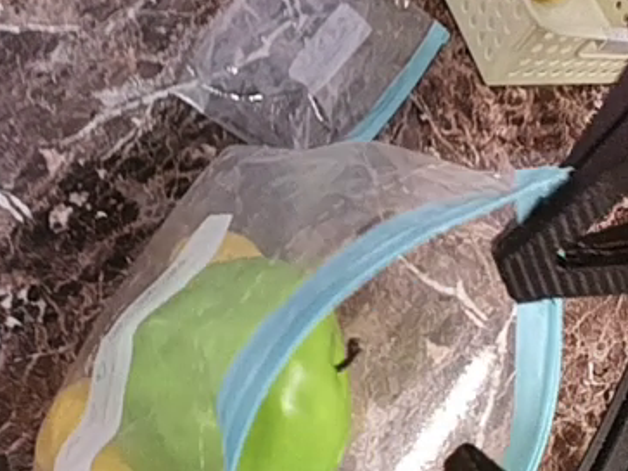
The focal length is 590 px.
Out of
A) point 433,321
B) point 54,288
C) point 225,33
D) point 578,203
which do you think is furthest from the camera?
point 225,33

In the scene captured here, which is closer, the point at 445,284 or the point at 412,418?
the point at 412,418

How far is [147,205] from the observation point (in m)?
0.316

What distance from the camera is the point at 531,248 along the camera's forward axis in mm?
145

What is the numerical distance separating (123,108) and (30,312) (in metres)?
0.133

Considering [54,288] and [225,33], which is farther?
[225,33]

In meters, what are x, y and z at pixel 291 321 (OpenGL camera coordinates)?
(-0.004, -0.017, -0.118)

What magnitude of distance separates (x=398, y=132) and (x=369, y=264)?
0.274 metres

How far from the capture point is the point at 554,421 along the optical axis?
0.339 metres

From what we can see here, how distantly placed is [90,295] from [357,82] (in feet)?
0.715

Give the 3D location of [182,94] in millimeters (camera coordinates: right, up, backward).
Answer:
(-79, 85, -347)

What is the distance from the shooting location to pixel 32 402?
0.861 ft

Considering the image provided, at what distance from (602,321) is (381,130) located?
0.201 meters

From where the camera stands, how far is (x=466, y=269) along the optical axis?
0.358 m

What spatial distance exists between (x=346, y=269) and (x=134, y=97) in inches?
10.29

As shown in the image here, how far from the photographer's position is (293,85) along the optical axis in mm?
371

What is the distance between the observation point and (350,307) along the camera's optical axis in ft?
1.078

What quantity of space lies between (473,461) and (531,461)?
0.101m

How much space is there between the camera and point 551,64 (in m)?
0.401

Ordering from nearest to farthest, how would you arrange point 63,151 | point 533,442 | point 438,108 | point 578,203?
1. point 578,203
2. point 533,442
3. point 63,151
4. point 438,108

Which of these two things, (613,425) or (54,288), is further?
(613,425)

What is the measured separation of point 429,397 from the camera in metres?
0.323

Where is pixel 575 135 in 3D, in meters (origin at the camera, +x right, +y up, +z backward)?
(0.205, 0.072, -0.430)
